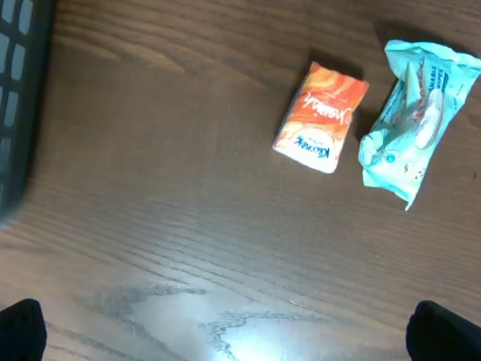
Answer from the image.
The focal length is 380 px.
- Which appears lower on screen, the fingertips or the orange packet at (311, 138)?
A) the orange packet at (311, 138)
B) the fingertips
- B
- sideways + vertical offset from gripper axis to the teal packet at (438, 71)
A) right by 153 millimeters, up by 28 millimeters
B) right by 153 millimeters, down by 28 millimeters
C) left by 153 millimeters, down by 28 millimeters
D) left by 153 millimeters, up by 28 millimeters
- A
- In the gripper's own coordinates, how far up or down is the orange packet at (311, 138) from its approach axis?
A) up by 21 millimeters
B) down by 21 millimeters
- B
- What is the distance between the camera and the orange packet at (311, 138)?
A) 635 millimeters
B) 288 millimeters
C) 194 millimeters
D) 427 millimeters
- B
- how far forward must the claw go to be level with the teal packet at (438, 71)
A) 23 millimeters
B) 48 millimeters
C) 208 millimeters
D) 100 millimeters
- C
